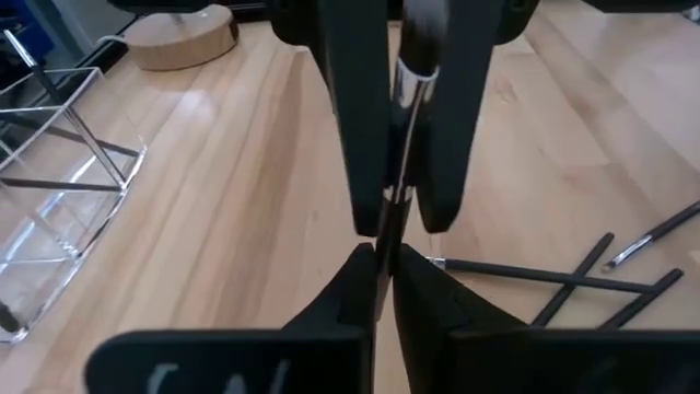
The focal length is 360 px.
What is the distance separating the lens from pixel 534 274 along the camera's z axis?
0.658 feet

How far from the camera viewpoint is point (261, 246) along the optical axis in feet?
0.77

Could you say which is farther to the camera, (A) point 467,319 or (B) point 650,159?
(B) point 650,159

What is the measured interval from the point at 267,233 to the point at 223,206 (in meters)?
0.05

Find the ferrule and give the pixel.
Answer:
(416, 82)

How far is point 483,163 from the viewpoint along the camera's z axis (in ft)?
0.89

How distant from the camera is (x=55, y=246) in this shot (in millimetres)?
248

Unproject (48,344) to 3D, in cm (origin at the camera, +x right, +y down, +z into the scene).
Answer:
(-17.3, 8.2, 19.9)

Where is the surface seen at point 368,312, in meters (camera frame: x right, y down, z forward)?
(0.003, 0.021, 0.065)

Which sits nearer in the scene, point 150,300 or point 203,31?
point 150,300

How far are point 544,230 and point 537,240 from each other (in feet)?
0.03

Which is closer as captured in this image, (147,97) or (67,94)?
(67,94)

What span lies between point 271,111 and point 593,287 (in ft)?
0.98

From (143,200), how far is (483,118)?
0.29m

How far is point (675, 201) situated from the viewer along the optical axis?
23.2cm

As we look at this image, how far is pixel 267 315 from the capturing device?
0.20 m

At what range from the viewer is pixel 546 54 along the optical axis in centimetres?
38.5

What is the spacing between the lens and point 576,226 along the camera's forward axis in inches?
8.88
